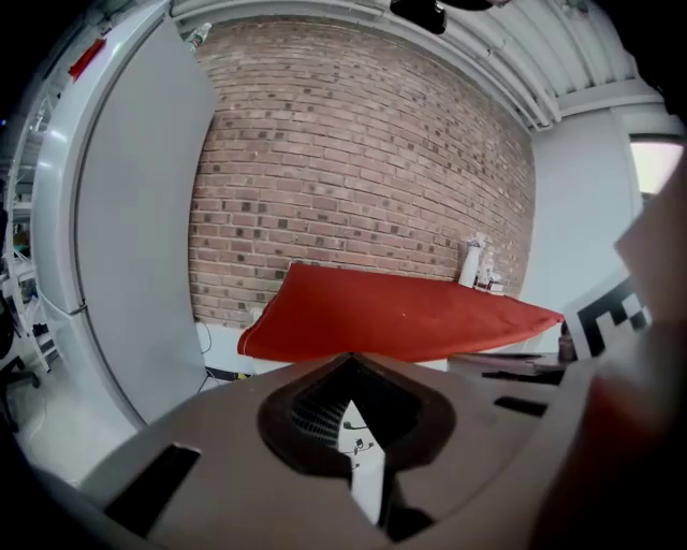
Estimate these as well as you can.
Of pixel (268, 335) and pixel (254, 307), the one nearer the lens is pixel (268, 335).
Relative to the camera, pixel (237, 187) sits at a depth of 61.4 centimeters.
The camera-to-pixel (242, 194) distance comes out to 62.6 centimeters.
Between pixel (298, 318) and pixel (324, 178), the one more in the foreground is pixel (298, 318).
